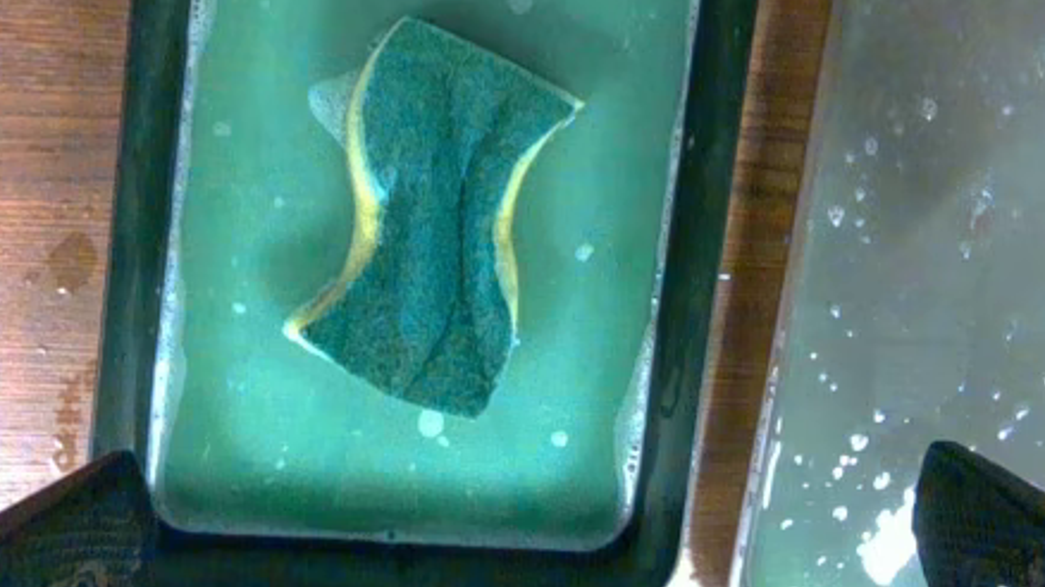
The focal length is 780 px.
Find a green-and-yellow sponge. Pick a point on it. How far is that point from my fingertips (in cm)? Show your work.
Where the fingertips would meet: pixel (534, 491), depth: about 9.5 cm
Green-and-yellow sponge: pixel (430, 215), depth: about 25.6 cm
Ahead = object depth - fingertip depth = 25.6 - 9.5 = 16.1 cm
Right of the fingertips: about -3.6 cm
Down from the fingertips: about -3.4 cm
Total distance = sqrt(ahead^2 + right^2 + down^2) = sqrt(16.1^2 + (-3.6)^2 + (-3.4)^2) = 16.8 cm
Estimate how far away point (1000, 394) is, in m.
0.318
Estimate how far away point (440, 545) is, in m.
0.282
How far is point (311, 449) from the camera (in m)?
0.274
